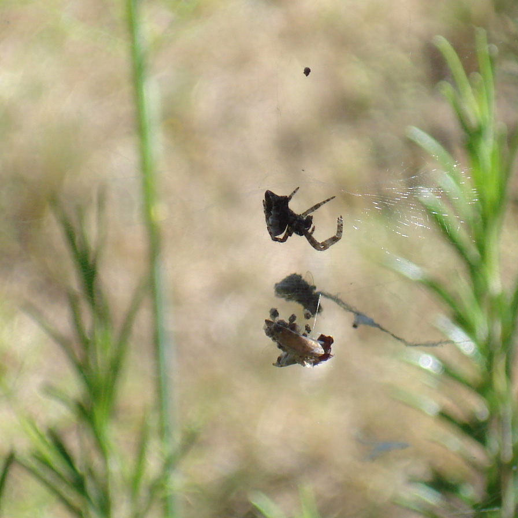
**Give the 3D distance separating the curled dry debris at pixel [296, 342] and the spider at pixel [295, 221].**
0.027 m

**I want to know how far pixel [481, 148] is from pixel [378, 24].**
0.128 m

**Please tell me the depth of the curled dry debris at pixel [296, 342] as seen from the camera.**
0.153 m

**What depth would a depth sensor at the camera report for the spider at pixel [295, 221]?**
0.163 m

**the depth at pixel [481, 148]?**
0.130 m

